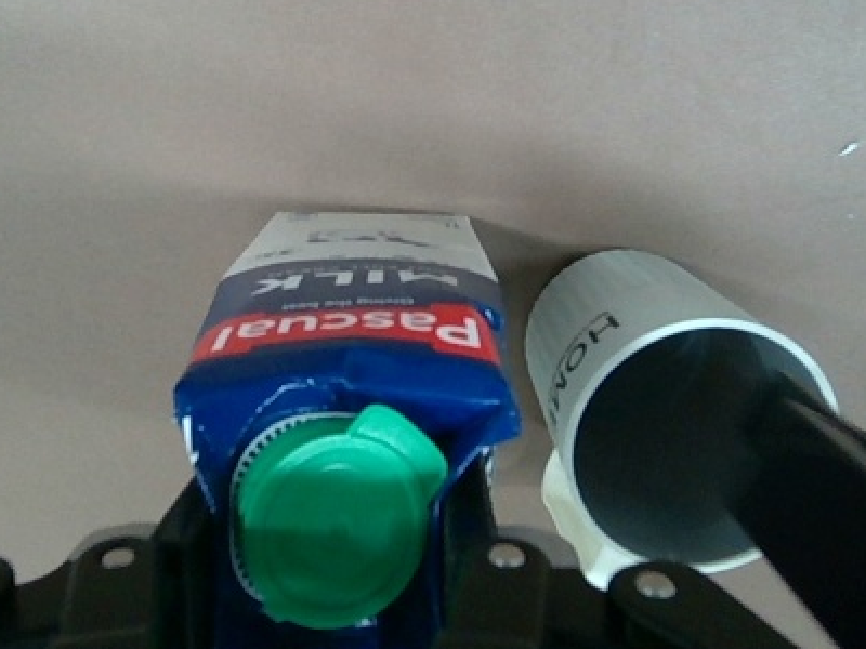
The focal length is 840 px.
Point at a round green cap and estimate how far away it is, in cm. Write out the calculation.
Pixel: (332, 498)
Opposite edges: (321, 417), (368, 615)
Size in the image = √((368 − 321)² + (615 − 417)²) = 204 px
Actual size ≈ 3.0 cm
Depth = focal length × actual size ÷ size in the image = 840 × 3.0 ÷ 204 = 12.4 cm
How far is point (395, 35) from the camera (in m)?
0.309
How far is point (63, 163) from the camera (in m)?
0.318
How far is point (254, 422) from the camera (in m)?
0.135
